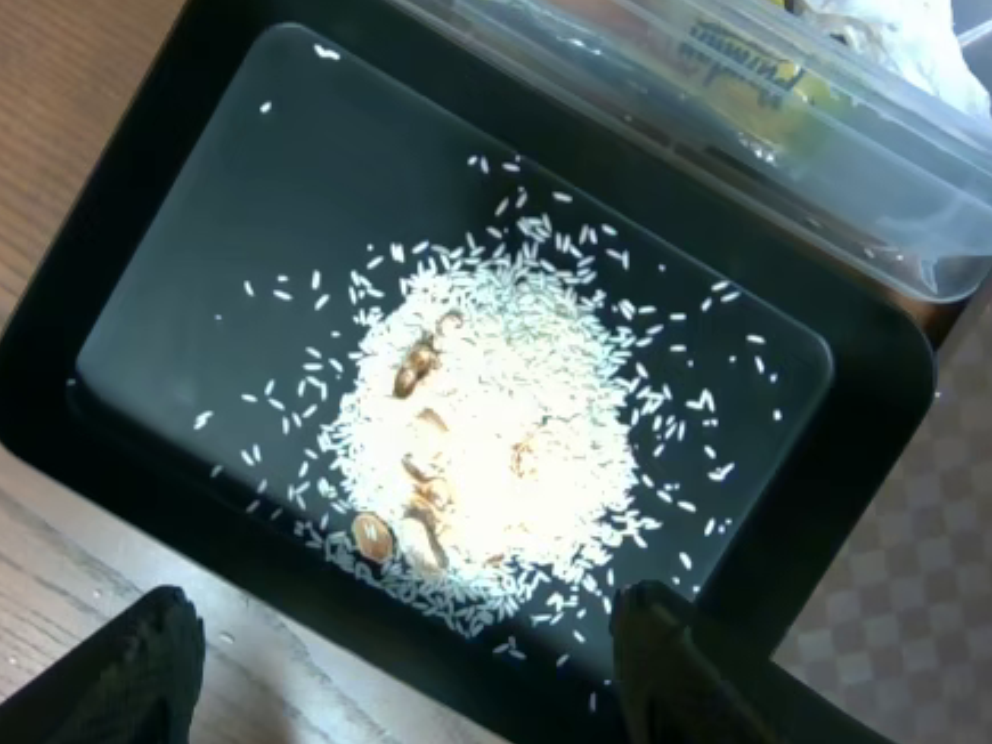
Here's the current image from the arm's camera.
1. Tell me how far the end effector's fingertips are from the black tray at 96,398. (in metres) Roughly is fine.
0.21 m
